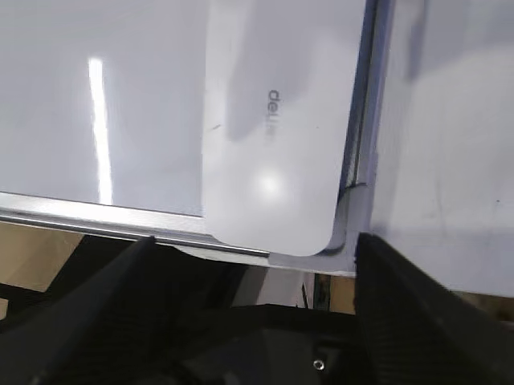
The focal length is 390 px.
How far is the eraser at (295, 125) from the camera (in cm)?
16.5
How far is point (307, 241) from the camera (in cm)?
18.1
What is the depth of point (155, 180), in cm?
22.4
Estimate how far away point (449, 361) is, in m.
0.067
